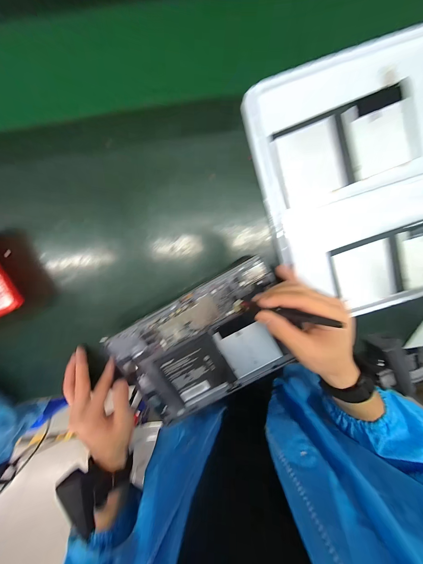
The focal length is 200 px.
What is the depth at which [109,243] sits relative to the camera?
470mm

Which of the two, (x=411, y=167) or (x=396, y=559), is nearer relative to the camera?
(x=396, y=559)

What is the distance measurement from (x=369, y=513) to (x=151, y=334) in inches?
10.85

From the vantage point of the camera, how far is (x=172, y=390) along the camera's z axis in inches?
12.16

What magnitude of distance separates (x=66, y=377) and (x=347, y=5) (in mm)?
774

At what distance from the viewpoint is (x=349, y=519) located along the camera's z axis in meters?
0.158

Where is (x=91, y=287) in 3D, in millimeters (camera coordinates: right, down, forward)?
(-174, 8, 290)

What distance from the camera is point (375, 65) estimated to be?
235 mm

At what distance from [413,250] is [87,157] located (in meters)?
0.572

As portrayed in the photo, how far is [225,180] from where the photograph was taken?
0.543m

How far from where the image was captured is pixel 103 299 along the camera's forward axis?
0.293 metres

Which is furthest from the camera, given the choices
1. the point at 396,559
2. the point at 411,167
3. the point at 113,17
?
the point at 113,17

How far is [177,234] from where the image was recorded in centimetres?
57.6

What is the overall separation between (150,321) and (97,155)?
33.4 centimetres

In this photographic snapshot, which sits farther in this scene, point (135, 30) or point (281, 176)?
point (135, 30)

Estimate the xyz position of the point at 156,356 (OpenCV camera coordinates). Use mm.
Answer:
(-81, 111, 298)

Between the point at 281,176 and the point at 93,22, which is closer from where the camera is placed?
the point at 281,176

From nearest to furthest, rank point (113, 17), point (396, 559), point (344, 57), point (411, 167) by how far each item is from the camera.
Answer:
point (396, 559)
point (344, 57)
point (411, 167)
point (113, 17)

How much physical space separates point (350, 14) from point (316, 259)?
0.456 meters

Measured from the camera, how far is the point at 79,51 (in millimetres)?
445

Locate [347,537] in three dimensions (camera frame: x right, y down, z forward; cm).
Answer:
(10.1, 18.9, 14.8)

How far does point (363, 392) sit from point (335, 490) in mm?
103

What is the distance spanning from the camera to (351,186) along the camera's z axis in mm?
264
